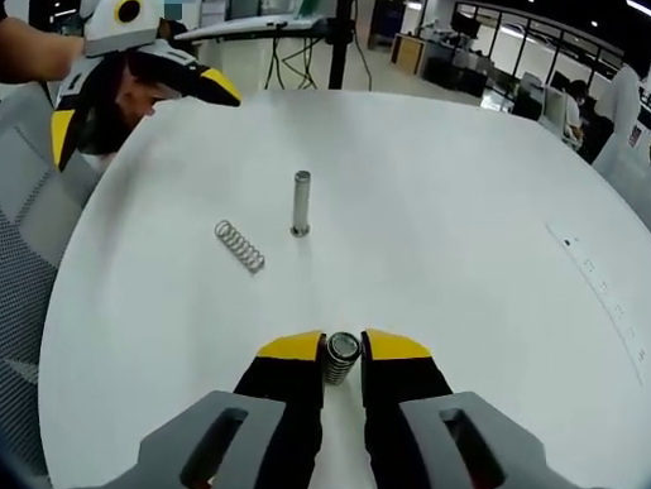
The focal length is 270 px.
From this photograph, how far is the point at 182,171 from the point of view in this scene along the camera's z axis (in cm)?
27.4

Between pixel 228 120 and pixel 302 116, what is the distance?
0.400ft

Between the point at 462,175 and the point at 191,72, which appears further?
the point at 462,175

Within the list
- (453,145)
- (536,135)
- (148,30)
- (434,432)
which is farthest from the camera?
(536,135)

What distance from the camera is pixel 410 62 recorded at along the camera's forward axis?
3954mm

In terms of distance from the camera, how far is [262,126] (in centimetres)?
36.2

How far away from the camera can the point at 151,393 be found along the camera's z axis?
124 mm

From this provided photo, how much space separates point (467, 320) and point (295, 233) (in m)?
0.159

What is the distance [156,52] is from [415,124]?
428mm

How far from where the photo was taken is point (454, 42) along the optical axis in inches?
137.74

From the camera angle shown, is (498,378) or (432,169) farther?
(432,169)

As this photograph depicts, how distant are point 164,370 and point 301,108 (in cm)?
43.9

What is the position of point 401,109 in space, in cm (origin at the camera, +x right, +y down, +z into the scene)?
(15.5, -27.3, 48.3)

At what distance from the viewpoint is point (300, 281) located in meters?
0.198

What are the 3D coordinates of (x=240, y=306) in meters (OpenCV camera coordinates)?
(-0.059, 0.044, 0.177)

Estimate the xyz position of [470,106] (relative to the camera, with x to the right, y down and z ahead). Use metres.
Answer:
(0.421, -0.389, 0.618)

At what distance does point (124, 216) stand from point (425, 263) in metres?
0.293

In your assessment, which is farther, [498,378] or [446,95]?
[446,95]

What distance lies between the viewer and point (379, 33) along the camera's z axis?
167.87 inches

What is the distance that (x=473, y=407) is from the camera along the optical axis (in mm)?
54

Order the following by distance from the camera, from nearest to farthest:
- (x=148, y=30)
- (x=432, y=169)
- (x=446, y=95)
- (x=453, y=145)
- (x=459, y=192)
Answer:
(x=148, y=30)
(x=459, y=192)
(x=432, y=169)
(x=453, y=145)
(x=446, y=95)

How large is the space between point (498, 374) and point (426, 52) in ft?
17.011

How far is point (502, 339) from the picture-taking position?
0.562 feet
